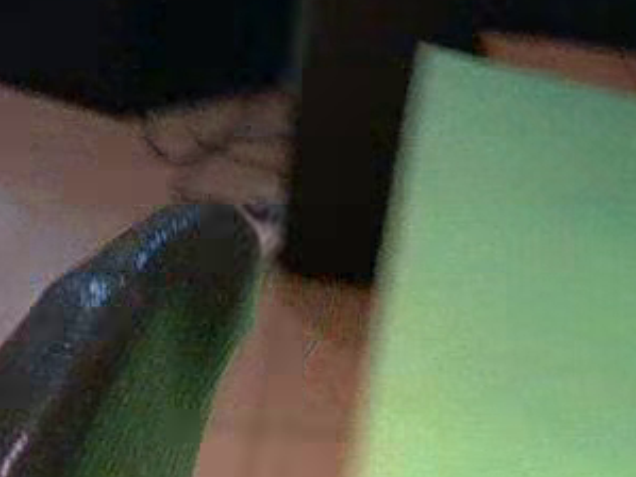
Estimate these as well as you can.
| the spot at (426, 20) distance from lens | 90 centimeters |
| range the spot at (341, 90) to the spot at (47, 348) | 91 centimeters |
| the spot at (445, 5)/the spot at (417, 203) closer to camera | the spot at (417, 203) |
| farther-by the spot at (432, 5) vs the spot at (47, 348) | 81 centimeters |
| the spot at (417, 207) z distance from camera | 46 centimeters |
